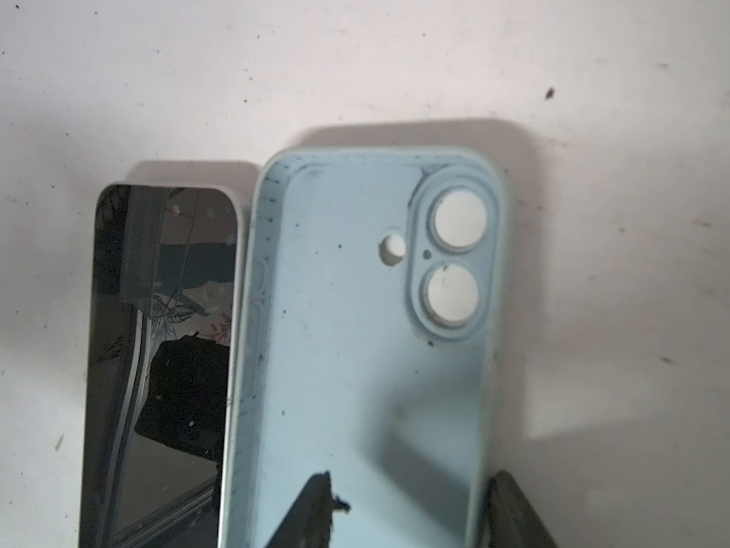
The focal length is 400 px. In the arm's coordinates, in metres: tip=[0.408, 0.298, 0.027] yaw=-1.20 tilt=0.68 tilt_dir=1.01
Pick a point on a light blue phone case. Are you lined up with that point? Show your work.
Light blue phone case: pixel (364, 387)
Going straight down, the gripper lands at: (422, 474)
Error right in the image: about -0.016 m
Error up in the image: about 0.019 m
Image right, in the arm's axes = (cos(yaw), sin(yaw)) = (cos(-1.20), sin(-1.20)) = (0.362, -0.932)
Image up, in the arm's axes = (-sin(yaw), cos(yaw)) = (0.932, 0.362)
Move = error right * image right + error up * image up = -0.016 * (0.362, -0.932) + 0.019 * (0.932, 0.362) = (0.012, 0.022) m
New position = tip + move = (0.408, 0.298) + (0.012, 0.022) = (0.420, 0.320) m
Length of the move = sqrt(0.012^2 + 0.022^2) = 0.025 m
Lined up (within 0.02 m)? 0.025 >= 0.02, so no
